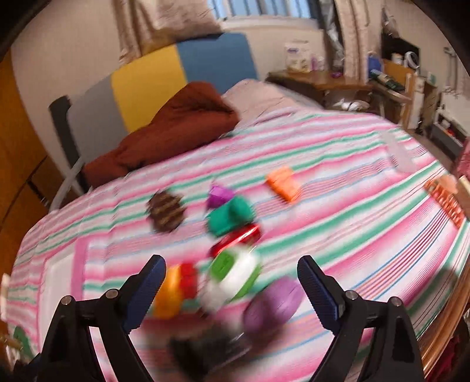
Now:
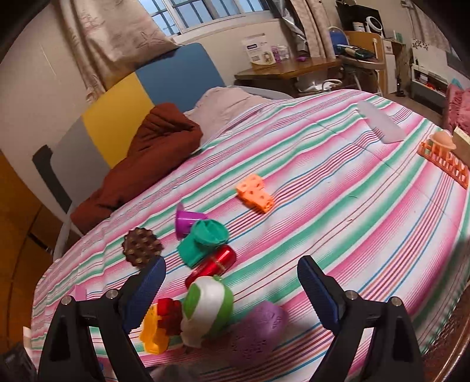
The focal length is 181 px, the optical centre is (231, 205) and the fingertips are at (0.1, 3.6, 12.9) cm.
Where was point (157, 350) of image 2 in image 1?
[169, 314]
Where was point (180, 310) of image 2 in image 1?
[201, 277]
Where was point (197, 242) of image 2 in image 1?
[227, 214]
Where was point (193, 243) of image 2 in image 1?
[223, 215]
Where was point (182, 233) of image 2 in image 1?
[213, 204]
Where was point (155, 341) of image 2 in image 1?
[170, 304]
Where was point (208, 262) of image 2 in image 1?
[234, 235]
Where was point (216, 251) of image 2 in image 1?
[244, 226]
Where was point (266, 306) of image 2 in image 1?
[284, 282]
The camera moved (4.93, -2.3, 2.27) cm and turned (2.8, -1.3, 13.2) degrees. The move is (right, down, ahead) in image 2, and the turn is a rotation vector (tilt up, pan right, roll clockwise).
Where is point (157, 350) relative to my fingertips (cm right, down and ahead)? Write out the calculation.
Same point in image 1: (169, 314)
Lens distortion: too large to triangulate
Depth ≈ 14.8 cm
Right of the camera ≈ -8.6 cm
Down from the camera ≈ 17.0 cm
From the fingertips = (right, down, depth) − fingertips = (-8.6, 17.0, 14.8) − (0.1, 3.6, 12.9) = (-8.7, 13.4, 1.9) cm
Is that point where the fingertips would close? no
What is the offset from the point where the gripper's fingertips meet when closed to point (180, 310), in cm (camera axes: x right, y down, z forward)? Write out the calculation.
Same point in image 1: (201, 277)
Lens distortion: too large to triangulate
Depth ≈ 18.3 cm
Right of the camera ≈ -6.0 cm
Down from the camera ≈ 12.6 cm
From the fingertips = (right, down, depth) − fingertips = (-6.0, 12.6, 18.3) − (0.1, 3.6, 12.9) = (-6.1, 9.0, 5.4) cm
Is that point where the fingertips would close? no
